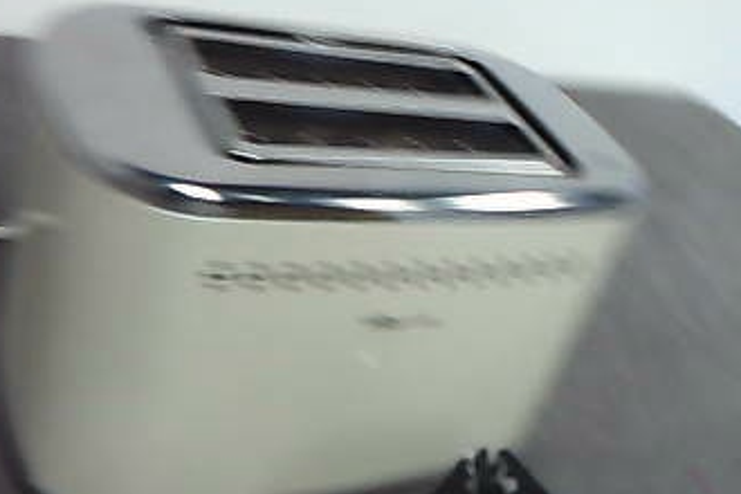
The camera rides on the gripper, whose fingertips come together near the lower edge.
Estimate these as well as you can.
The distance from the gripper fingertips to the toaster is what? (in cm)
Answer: 24.4
